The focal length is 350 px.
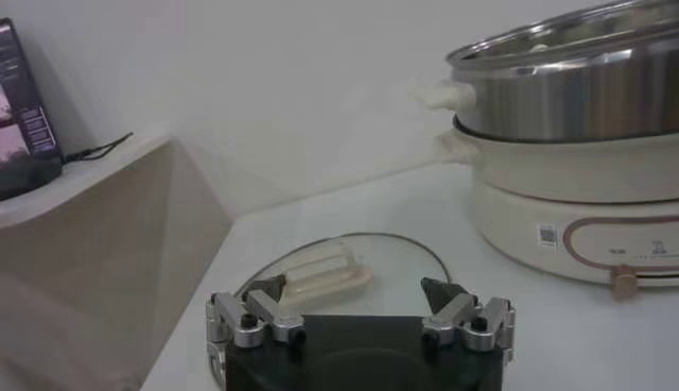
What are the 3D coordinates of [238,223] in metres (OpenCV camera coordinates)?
(-0.203, 0.052, 0.689)

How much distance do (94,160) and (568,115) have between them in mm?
642

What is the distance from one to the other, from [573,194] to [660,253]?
0.077 m

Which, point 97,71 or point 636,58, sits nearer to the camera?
point 636,58

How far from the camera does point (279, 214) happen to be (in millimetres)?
678

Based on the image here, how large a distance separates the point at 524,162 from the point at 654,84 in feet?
0.331

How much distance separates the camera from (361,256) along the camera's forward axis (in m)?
0.465

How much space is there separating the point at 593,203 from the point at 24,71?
85.5 cm

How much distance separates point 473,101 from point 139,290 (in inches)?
33.03

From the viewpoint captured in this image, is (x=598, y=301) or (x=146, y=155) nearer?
(x=598, y=301)

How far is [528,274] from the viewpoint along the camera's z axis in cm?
35.9

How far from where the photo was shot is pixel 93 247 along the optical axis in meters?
0.778

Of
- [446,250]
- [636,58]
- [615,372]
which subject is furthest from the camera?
[446,250]

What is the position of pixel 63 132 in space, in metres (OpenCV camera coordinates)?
(-0.550, -0.128, 0.683)

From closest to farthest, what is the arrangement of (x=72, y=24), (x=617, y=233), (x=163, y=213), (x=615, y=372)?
(x=615, y=372)
(x=617, y=233)
(x=72, y=24)
(x=163, y=213)

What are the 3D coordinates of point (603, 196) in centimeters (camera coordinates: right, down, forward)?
(20.8, -0.1, 27.4)

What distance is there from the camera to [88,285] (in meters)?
0.818

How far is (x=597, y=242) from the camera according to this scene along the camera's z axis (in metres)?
0.293

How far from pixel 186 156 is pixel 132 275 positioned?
33.4 cm

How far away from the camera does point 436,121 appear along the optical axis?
0.659m

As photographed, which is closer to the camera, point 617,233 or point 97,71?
point 617,233

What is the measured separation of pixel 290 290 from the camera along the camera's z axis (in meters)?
0.382

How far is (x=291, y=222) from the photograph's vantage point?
2.060ft
